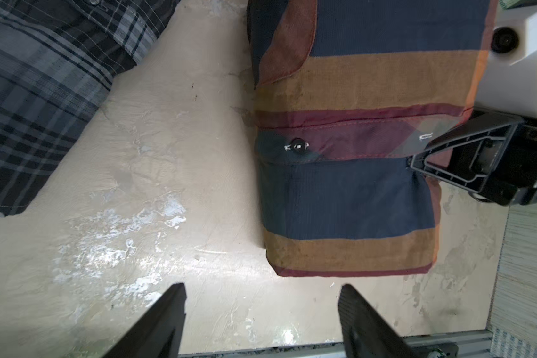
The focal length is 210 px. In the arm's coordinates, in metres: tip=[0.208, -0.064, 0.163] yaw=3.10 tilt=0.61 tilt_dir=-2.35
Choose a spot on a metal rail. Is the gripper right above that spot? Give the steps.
Metal rail: pixel (266, 357)
Where the gripper would land: (198, 220)
Error right in the image: about 0.087 m
Error up in the image: about -0.180 m
Image right, in the arm's axes = (cos(yaw), sin(yaw)) = (cos(3.10), sin(3.10)) = (-0.999, 0.042)
Image up, in the arm's axes = (-sin(yaw), cos(yaw)) = (-0.042, -0.999)
Move = error right * image right + error up * image up = 0.087 * (-0.999, 0.042) + (-0.180) * (-0.042, -0.999) = (-0.079, 0.183) m
Goal = tip + move = (0.208, -0.064) + (-0.079, 0.183) = (0.129, 0.119) m
Length of the move = sqrt((-0.079)^2 + 0.183^2) = 0.199 m
Lined up (within 0.02 m)? 0.199 >= 0.02, so no
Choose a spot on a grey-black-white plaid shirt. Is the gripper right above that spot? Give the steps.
Grey-black-white plaid shirt: pixel (33, 87)
Where the gripper would land: (198, 220)
Error right in the image: about -0.110 m
Error up in the image: about 0.102 m
Image right, in the arm's axes = (cos(yaw), sin(yaw)) = (cos(3.10), sin(3.10)) = (-0.999, 0.042)
Image up, in the arm's axes = (-sin(yaw), cos(yaw)) = (-0.042, -0.999)
Move = error right * image right + error up * image up = -0.110 * (-0.999, 0.042) + 0.102 * (-0.042, -0.999) = (0.106, -0.107) m
Goal = tip + move = (0.208, -0.064) + (0.106, -0.107) = (0.314, -0.171) m
Length of the move = sqrt(0.106^2 + (-0.107)^2) = 0.151 m
Lined up (within 0.02 m)? 0.151 >= 0.02, so no
